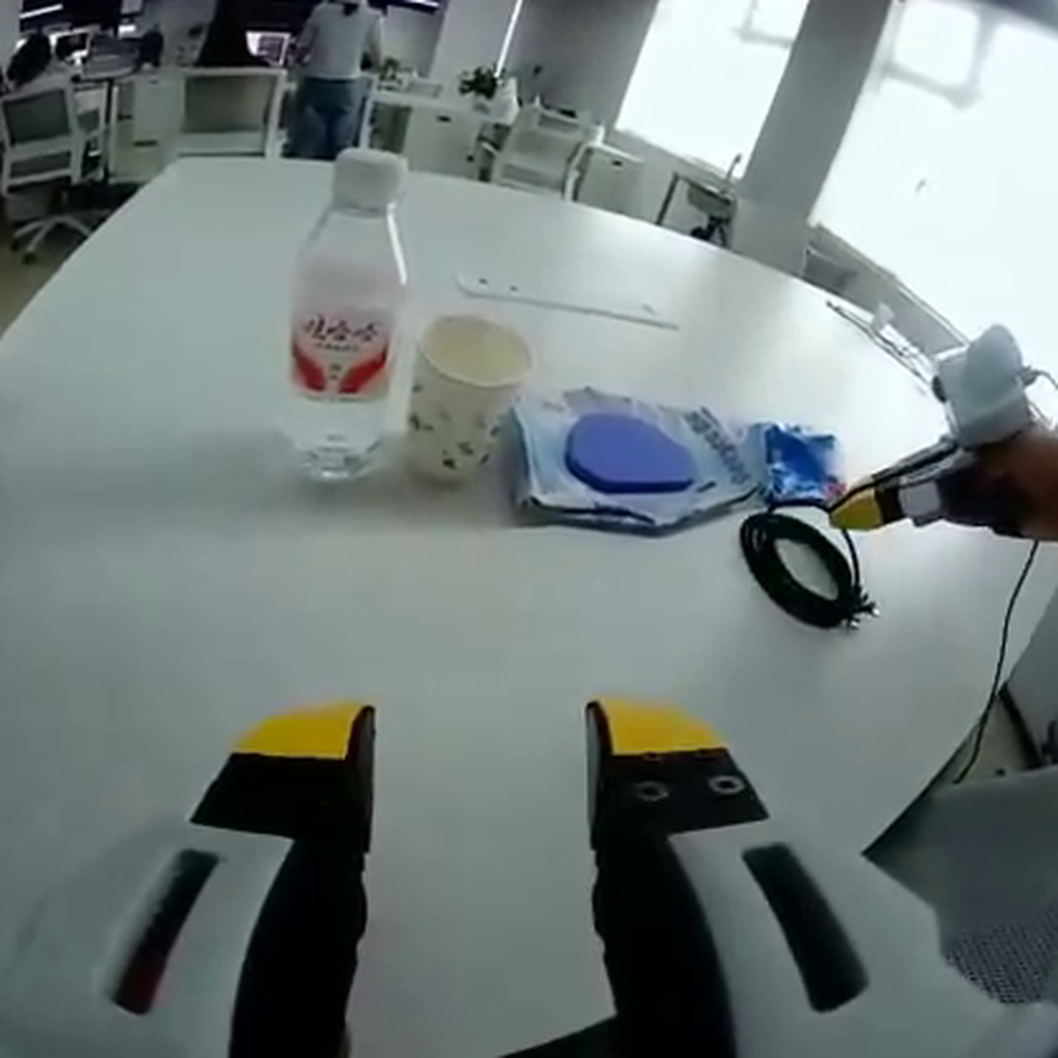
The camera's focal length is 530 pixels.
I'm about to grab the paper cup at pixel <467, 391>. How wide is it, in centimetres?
Approximately 5.2 centimetres.
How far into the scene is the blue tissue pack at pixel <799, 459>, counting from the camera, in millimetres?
Approximately 415 millimetres.
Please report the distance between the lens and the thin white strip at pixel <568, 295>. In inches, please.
Approximately 23.5 inches.
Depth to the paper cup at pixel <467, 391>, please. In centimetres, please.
Approximately 26.2 centimetres.
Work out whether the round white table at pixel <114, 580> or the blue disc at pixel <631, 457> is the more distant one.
The blue disc.
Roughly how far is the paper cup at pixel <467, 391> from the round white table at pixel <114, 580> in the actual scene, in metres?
Approximately 0.199 metres.
